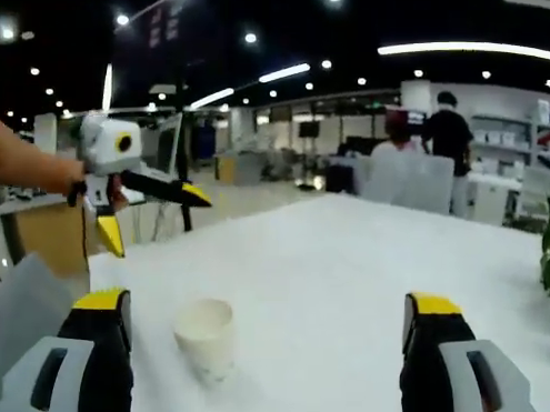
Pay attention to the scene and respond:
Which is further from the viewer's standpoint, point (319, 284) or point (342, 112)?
point (342, 112)

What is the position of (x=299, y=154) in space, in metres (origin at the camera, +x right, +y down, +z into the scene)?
(0.594, -1.223, 5.549)

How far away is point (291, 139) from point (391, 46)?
3.38 meters

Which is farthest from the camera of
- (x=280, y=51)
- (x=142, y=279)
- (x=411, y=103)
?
(x=411, y=103)

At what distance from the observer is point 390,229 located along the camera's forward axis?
2.515 feet

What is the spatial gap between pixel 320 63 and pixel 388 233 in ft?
14.68

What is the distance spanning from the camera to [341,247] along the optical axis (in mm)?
658

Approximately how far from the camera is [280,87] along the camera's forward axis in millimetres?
5451

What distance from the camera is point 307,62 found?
408.8 centimetres

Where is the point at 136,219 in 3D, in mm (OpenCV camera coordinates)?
(-445, 49, 664)

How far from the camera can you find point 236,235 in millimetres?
744

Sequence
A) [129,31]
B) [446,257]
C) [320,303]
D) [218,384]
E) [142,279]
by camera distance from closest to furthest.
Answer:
[218,384], [320,303], [142,279], [446,257], [129,31]

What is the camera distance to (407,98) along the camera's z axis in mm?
4162

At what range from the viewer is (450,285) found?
0.40m

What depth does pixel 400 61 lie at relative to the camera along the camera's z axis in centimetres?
358.0

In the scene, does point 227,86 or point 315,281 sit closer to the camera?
point 315,281

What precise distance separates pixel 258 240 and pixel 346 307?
1.228 ft

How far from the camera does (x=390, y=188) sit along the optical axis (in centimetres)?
109.2

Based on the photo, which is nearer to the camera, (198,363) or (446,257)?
(198,363)

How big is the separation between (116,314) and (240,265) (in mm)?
500

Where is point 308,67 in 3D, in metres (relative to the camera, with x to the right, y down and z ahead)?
(0.667, -2.640, 3.909)

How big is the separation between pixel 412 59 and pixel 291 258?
191.01 inches

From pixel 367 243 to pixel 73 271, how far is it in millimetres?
2247
